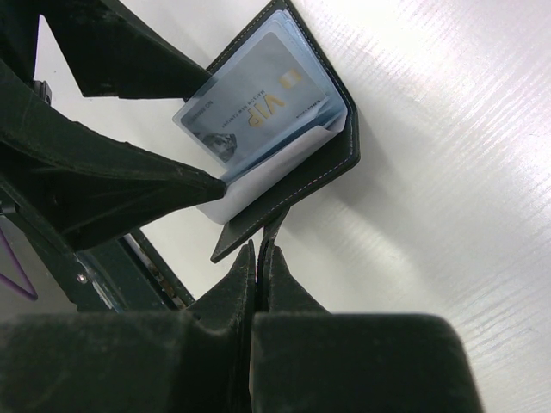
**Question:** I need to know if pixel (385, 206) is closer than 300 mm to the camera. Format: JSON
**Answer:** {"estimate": true}

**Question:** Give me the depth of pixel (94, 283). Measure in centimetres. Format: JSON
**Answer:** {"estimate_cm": 35.7}

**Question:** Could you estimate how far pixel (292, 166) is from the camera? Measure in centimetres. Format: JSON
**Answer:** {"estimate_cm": 18.3}

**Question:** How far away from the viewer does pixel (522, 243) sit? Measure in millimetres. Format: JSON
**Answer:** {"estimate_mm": 174}

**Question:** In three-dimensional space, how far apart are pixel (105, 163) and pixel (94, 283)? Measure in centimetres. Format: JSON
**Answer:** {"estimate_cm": 29.0}

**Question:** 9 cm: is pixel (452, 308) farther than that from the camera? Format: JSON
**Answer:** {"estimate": true}

